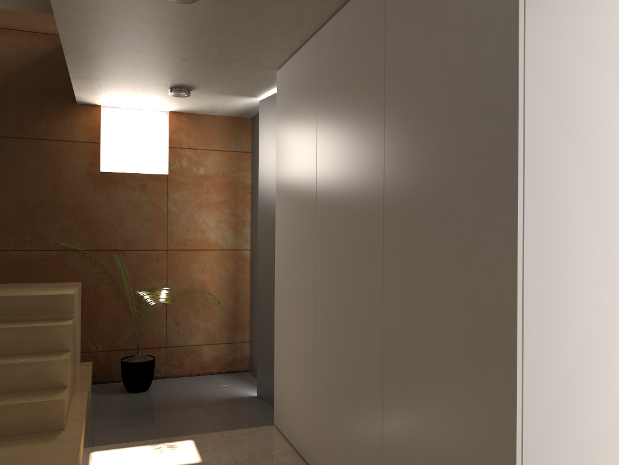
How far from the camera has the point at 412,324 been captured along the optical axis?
2.05 meters

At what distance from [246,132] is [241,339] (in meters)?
2.05

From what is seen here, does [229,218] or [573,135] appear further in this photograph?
[229,218]

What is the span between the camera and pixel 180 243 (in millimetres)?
5115

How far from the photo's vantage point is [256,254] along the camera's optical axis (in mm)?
5112

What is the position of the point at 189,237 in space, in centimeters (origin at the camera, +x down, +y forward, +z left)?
(5, 515, 115)

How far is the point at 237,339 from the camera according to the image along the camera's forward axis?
209 inches

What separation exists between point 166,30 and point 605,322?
265 centimetres

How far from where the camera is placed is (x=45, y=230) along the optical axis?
15.5 feet

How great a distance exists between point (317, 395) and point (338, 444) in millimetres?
339

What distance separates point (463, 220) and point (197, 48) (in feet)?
7.50

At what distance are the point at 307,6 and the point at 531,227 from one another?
1767 mm

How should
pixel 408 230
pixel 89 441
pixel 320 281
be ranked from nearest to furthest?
pixel 408 230, pixel 320 281, pixel 89 441

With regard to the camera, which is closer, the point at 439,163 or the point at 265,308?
the point at 439,163

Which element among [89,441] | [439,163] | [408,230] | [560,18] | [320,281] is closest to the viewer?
[560,18]

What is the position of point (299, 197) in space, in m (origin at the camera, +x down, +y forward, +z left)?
(-0.21, 3.30, 0.06)

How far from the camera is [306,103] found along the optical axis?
3.19 metres

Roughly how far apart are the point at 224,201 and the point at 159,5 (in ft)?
8.78

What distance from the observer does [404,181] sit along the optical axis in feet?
6.93

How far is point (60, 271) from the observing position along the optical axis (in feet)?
15.6

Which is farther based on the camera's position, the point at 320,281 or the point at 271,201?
the point at 271,201

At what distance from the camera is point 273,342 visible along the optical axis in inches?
168

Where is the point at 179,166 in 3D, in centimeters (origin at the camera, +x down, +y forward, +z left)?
(-63, 511, 124)
